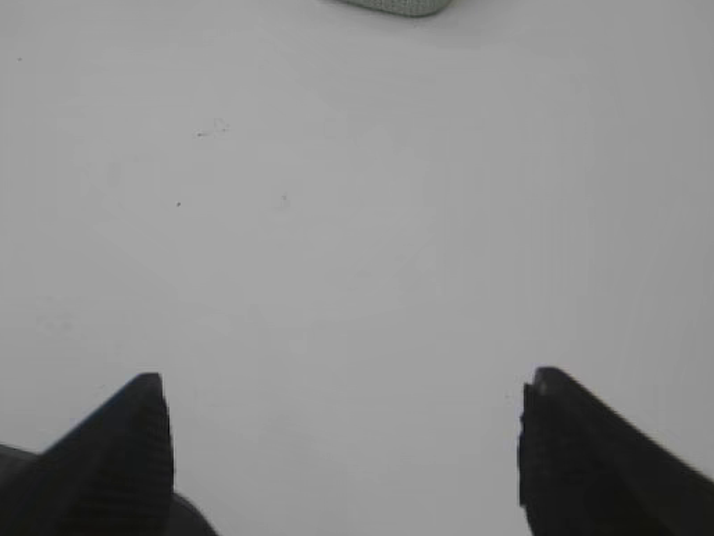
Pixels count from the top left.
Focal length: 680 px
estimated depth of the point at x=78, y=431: 9.6 centimetres.
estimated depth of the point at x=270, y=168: 45.4 centimetres.
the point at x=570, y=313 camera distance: 39.5 centimetres.
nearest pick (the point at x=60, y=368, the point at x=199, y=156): The point at x=60, y=368.
